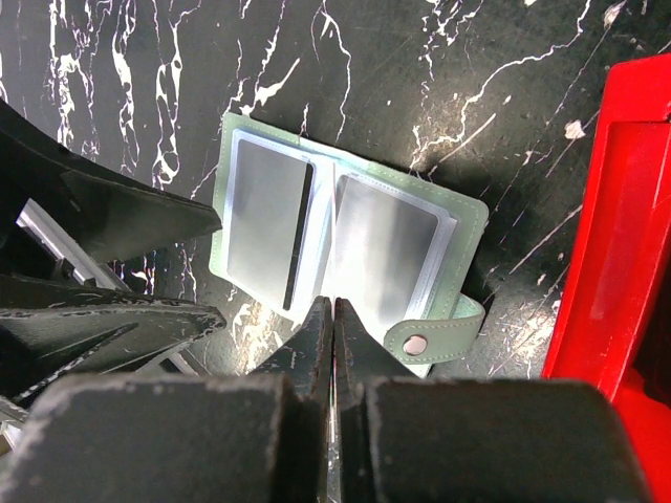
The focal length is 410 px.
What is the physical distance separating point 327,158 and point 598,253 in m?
0.123

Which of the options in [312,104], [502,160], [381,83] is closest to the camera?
[502,160]

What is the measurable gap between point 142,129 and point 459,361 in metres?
0.261

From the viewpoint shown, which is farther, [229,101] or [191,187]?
[191,187]

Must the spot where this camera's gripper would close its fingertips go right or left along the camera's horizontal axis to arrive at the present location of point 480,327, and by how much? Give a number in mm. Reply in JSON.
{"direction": "right", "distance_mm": 64}

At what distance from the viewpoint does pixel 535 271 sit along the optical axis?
16.3 centimetres

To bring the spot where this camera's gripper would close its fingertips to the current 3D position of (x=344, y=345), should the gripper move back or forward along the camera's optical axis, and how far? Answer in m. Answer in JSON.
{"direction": "back", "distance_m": 0.050}

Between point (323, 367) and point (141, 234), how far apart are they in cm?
17.9

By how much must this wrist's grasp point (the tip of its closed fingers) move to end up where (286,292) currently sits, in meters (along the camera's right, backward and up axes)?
(-0.028, -0.083, -0.001)

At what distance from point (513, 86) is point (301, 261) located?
0.127 metres

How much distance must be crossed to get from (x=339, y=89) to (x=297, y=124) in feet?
0.100

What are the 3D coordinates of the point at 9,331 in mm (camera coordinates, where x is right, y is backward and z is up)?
(-119, -147, -27)

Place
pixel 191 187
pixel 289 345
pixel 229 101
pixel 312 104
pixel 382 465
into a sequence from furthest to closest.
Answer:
pixel 191 187
pixel 229 101
pixel 312 104
pixel 289 345
pixel 382 465

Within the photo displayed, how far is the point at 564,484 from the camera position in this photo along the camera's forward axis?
3.0 cm

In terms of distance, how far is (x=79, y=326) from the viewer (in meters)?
0.155

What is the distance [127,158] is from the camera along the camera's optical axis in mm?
311

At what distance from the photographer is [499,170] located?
0.530 feet

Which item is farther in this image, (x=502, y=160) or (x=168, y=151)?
(x=168, y=151)

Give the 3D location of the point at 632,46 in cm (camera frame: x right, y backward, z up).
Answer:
(9.4, -13.0, 6.7)

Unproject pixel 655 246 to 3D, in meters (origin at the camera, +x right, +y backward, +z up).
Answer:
(0.080, -0.103, 0.002)

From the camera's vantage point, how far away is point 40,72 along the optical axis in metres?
0.357

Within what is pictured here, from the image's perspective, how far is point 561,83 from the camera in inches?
5.63

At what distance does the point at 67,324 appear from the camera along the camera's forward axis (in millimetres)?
152

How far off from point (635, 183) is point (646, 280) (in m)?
0.025

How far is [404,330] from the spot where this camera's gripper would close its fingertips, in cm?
2.8

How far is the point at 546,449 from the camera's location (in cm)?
3.1
